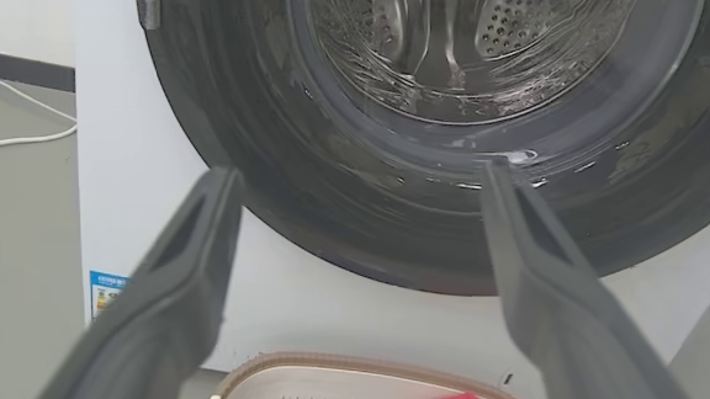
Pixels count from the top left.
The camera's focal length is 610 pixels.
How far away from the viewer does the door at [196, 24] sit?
About 42.2 centimetres.
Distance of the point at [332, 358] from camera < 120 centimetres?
Yes.
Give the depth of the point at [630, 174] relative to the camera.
About 47.5 centimetres.
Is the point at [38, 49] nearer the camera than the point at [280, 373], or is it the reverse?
The point at [280, 373].
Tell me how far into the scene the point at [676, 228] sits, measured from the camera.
About 47.9 centimetres.
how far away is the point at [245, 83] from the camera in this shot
About 45.2 centimetres.
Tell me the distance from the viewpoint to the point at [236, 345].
About 65.1 centimetres.
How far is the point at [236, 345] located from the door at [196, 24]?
About 35.8 centimetres.
